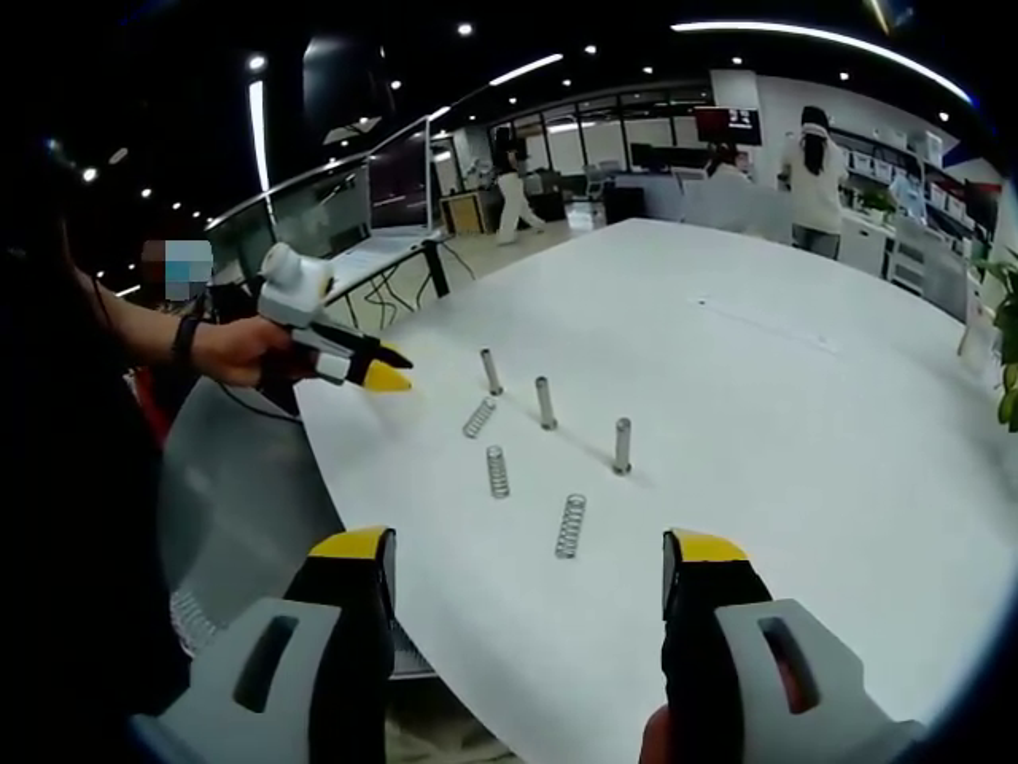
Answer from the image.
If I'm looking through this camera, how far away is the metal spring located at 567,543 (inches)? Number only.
9.4
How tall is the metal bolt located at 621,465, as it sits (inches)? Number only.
2.2
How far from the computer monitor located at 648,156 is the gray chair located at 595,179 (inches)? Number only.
37.7
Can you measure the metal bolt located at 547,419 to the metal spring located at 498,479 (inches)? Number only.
3.1
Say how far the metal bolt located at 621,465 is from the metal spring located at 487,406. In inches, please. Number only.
6.8
